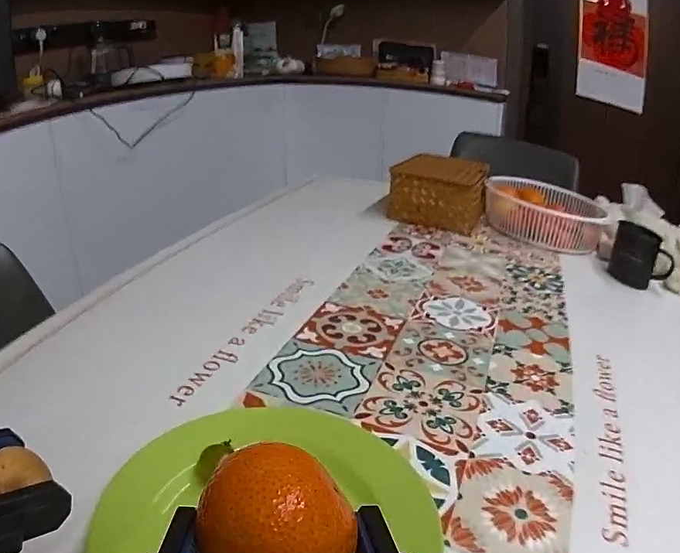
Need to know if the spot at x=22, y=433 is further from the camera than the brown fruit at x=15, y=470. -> yep
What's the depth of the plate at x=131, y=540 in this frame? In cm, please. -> 23.8 cm
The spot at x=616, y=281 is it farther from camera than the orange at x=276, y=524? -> yep
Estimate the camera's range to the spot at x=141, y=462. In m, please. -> 0.290 m
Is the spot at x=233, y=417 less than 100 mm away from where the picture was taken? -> nope
